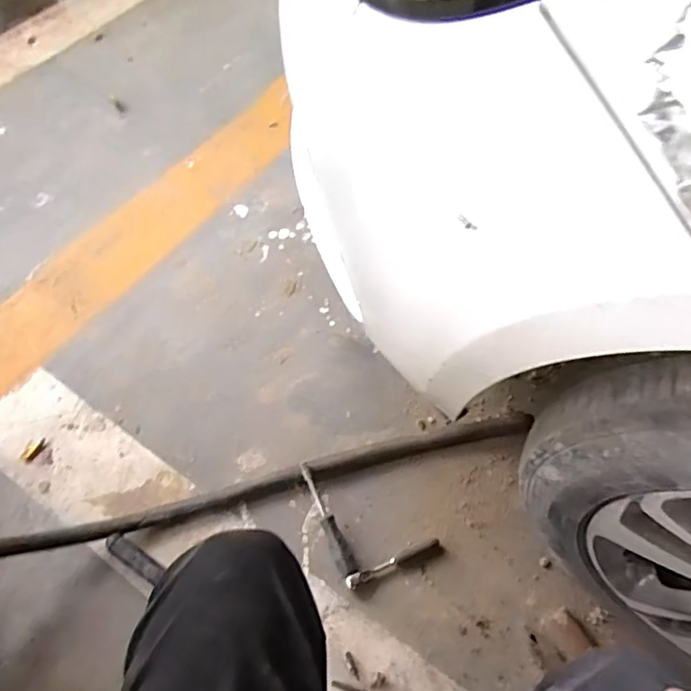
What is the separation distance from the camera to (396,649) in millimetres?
734

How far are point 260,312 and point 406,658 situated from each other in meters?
0.57

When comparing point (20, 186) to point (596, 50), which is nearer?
point (596, 50)

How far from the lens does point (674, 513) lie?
477 millimetres

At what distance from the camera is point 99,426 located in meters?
0.85

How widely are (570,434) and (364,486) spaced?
402mm

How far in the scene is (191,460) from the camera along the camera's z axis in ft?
2.76

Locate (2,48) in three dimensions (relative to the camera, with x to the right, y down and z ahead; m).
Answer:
(-0.650, -0.563, 1.065)

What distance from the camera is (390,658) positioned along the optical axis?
0.73m

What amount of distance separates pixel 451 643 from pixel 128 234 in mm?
822

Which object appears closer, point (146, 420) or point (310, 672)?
point (310, 672)

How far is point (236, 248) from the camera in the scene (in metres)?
1.02

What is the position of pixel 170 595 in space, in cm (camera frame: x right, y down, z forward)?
(-15.9, 22.6, 50.8)

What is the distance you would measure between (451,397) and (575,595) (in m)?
0.41

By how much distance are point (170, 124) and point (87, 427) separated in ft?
2.00

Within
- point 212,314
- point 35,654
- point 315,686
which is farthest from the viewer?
point 212,314

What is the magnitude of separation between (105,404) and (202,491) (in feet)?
0.67

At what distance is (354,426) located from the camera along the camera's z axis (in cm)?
88.9

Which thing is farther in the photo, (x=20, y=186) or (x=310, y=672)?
(x=20, y=186)

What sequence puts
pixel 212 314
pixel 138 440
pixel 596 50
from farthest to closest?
pixel 212 314 → pixel 138 440 → pixel 596 50

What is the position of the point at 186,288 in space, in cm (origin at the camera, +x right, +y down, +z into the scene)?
(-27.4, -9.8, 96.6)

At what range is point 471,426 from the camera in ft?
2.90

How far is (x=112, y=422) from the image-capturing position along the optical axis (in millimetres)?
857
